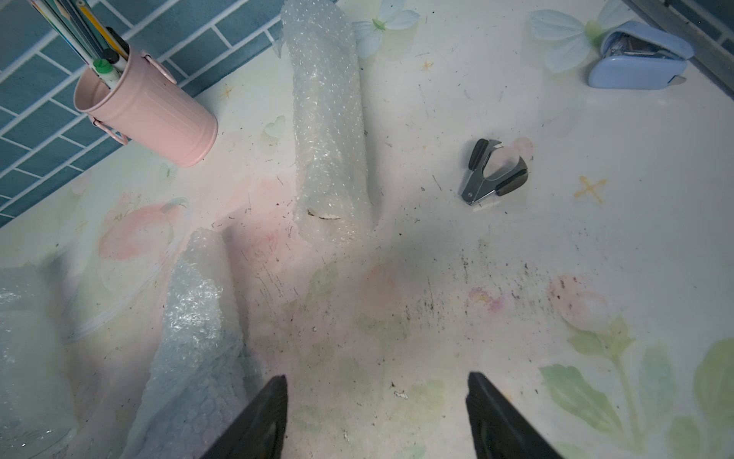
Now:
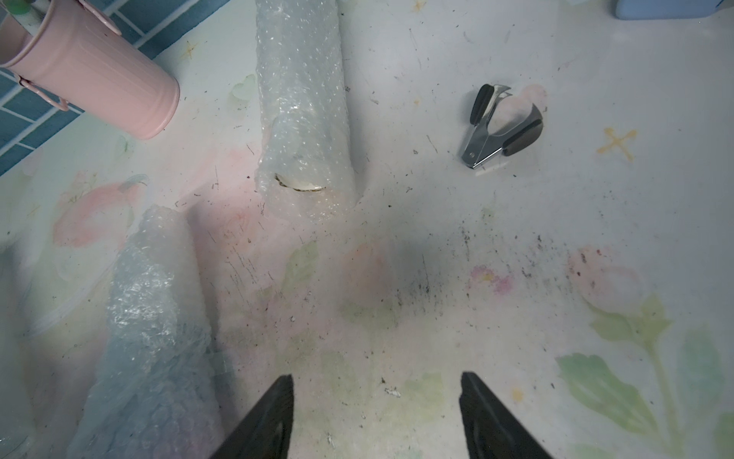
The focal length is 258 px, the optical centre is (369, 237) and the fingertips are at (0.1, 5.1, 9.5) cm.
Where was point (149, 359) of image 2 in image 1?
[197, 359]
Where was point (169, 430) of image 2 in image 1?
[214, 418]
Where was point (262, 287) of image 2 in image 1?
[288, 301]
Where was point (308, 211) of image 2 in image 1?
[330, 236]
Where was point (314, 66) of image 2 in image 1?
[341, 121]
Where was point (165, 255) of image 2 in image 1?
[209, 270]
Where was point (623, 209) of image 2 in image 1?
[595, 243]
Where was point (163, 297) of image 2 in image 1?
[211, 307]
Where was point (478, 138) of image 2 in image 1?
[475, 180]
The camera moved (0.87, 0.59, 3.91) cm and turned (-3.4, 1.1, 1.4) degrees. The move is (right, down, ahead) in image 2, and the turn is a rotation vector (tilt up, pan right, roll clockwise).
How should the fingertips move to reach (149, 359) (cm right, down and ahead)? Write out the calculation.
Same point in image 1: (197, 359)
Lens distortion: small
Without the rotation = (197, 359) rotated by (3.4, -1.1, -1.4) degrees = (197, 346)
Parallax in x = 197 - 149 = 48 px
Pixels from centre = 197 - 369 = -172 px
Depth = (focal length * move right - pixels from centre * move ahead) / parallax = (258 * 0.87 - (-172) * 3.91) / 48 = (224.46 - (-672.52)) / 48 = 896.98 / 48 = 18.7 cm
Right of the camera ≈ -16.0 cm
Down from the camera ≈ 8.3 cm
From the fingertips = (right, down, depth) - fingertips = (-16.0, 8.3, 18.7) - (0.1, 5.1, 9.5) = (-16.1, 3.2, 9.2) cm
Between the fingers? no
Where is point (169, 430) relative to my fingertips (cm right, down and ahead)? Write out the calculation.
Same point in image 1: (214, 418)
Lens distortion: small
Without the rotation = (214, 418) rotated by (3.4, -1.1, -1.4) degrees = (218, 402)
Parallax in x = 218 - 169 = 49 px
Pixels from centre = 218 - 369 = -151 px
Depth = (focal length * move right - pixels from centre * move ahead) / parallax = (258 * 0.87 - (-151) * 3.91) / 49 = (224.46 - (-590.41)) / 49 = 814.87 / 49 = 16.6 cm
Right of the camera ≈ -13.0 cm
Down from the camera ≈ 11.6 cm
From the fingertips = (right, down, depth) - fingertips = (-13.0, 11.6, 16.6) - (0.1, 5.1, 9.5) = (-13.1, 6.5, 7.1) cm
Between the fingers? no
